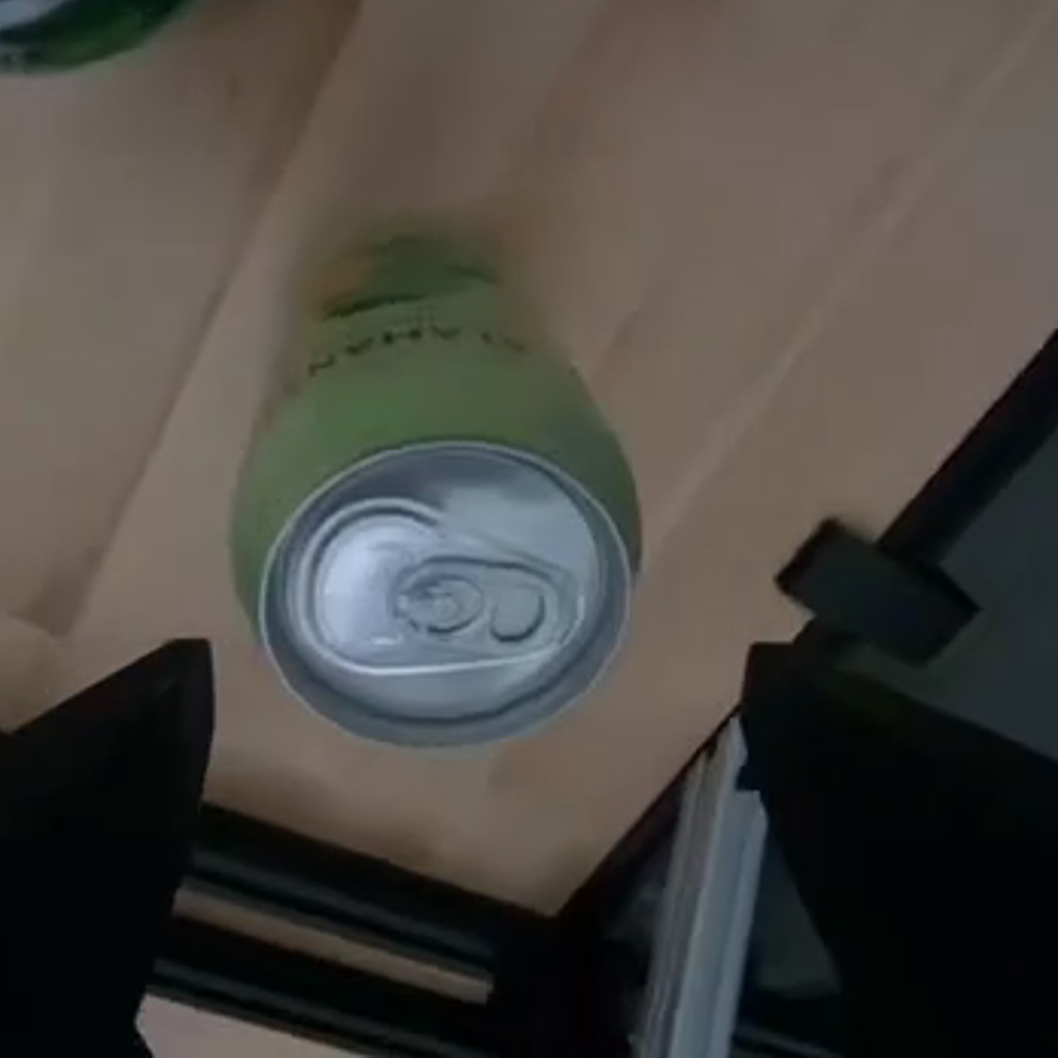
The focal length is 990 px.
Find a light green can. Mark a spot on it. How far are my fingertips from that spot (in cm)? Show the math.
Where the fingertips would meet: pixel (486, 692), depth: about 11.0 cm
Light green can: pixel (433, 500), depth: about 13.3 cm
Ahead = object depth - fingertip depth = 13.3 - 11.0 = 2.3 cm
Right of the fingertips: about -0.5 cm
Down from the fingertips: about -2.2 cm
Total distance = sqrt(ahead^2 + right^2 + down^2) = sqrt(2.3^2 + (-0.5)^2 + (-2.2)^2) = 3.2 cm
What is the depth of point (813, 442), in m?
0.27
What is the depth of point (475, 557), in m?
0.14
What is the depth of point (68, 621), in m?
0.29
